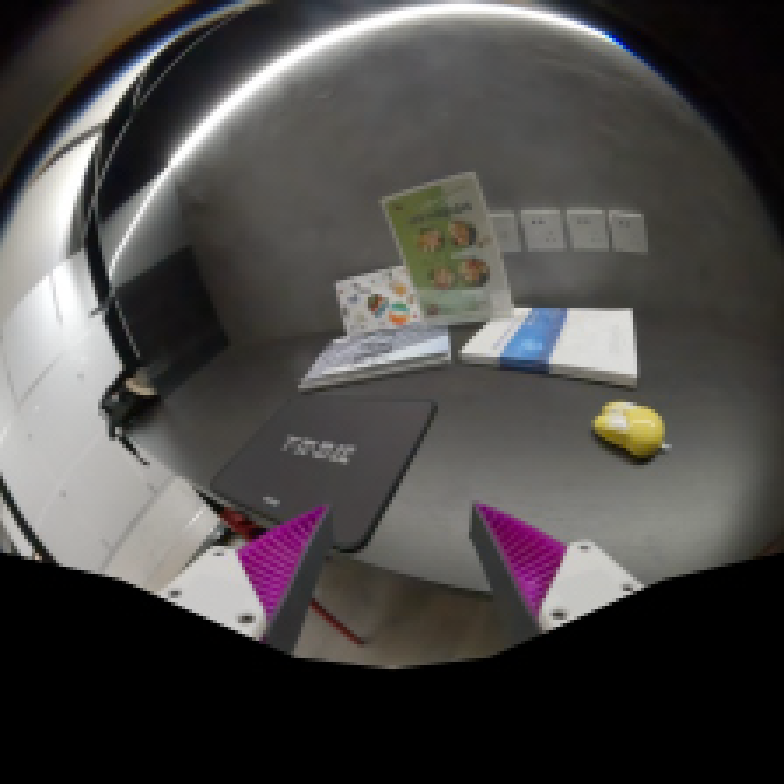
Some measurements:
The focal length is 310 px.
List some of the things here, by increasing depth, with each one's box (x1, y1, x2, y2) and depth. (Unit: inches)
1. yellow computer mouse: [595, 402, 665, 458], 9.7 in
2. black mouse pad: [210, 396, 434, 553], 15.7 in
3. white and blue book: [462, 308, 637, 388], 16.3 in
4. white wall socket: [567, 210, 609, 252], 18.5 in
5. white wall socket: [522, 210, 567, 252], 20.3 in
6. white wall socket: [490, 214, 522, 252], 21.6 in
7. magazine: [382, 172, 514, 326], 21.7 in
8. white and blue book: [298, 326, 452, 392], 25.0 in
9. white patterned card: [336, 266, 420, 336], 29.1 in

